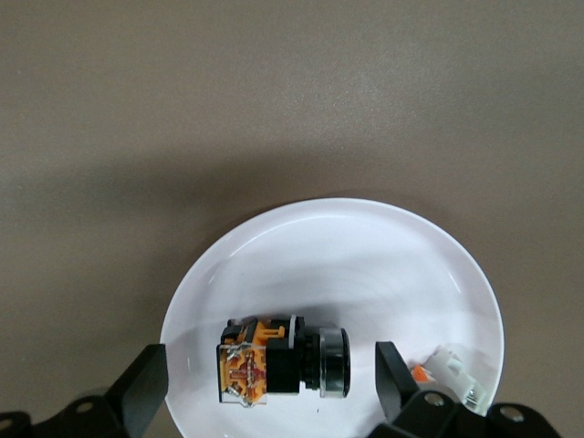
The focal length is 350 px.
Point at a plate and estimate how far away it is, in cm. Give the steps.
Pixel: (363, 266)
Endpoints: (165, 318), (500, 318)
Size in the image = 500 - 165 = 335 px
Actual size ≈ 17.6 cm
Distance = focal length × actual size / size in the image = 350 × 17.6 / 335 = 18.4 cm
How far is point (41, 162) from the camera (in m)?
0.179
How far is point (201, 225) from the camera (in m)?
0.190
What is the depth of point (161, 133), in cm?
17.9
